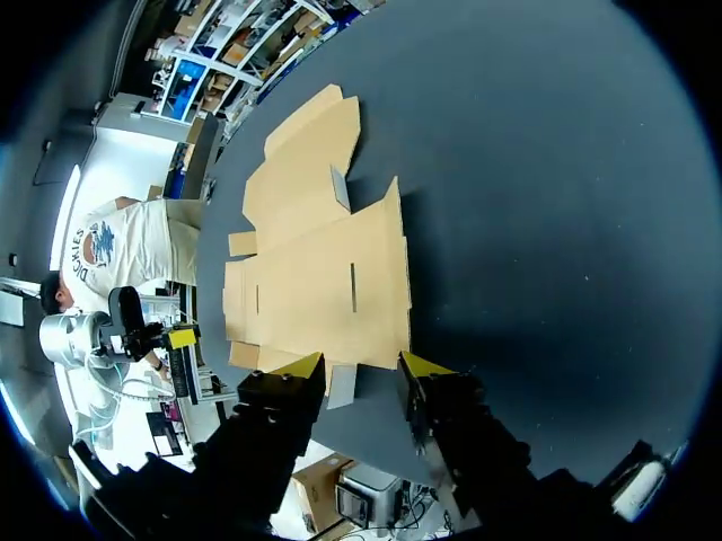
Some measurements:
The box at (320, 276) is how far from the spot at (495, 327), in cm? About 17.0 centimeters
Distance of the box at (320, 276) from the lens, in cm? About 24.1 centimeters
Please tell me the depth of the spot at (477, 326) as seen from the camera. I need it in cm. About 14.1 centimeters
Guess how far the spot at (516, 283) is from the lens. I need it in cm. About 12.8 centimeters
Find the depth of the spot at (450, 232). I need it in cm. About 16.0 centimeters
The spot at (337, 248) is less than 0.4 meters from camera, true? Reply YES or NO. YES
